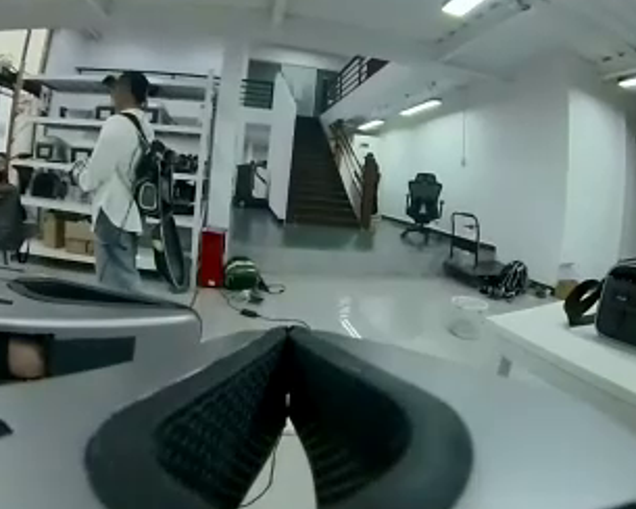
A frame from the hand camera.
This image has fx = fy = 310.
(1) Tell me the distance from the camera to pixel <518, 205>. In feet, please. Number only.
Solution: 12.0
(2) Tell me the distance from the camera to pixel <553, 224>. In feet, please. Number only.
Solution: 10.4
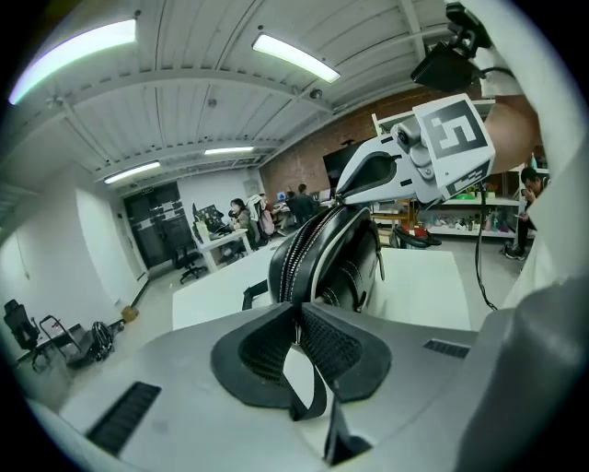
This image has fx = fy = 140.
(3) Tell me the distance from the camera to pixel <385, 128>. In feet, please. Number only.
Solution: 5.5
(4) Tell me the distance from the camera to pixel <418, 288>. In feet, please. Number only.
Solution: 0.7
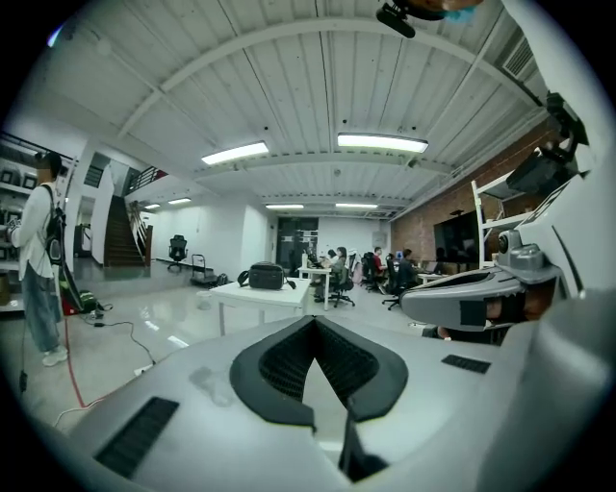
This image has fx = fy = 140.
(5) Tell me the distance from the camera to pixel <217, 302>. In feet, please. Number only.
Solution: 2.7
(6) Tell me the distance from the camera to pixel <435, 220>. In feet, please. Number only.
Solution: 8.8
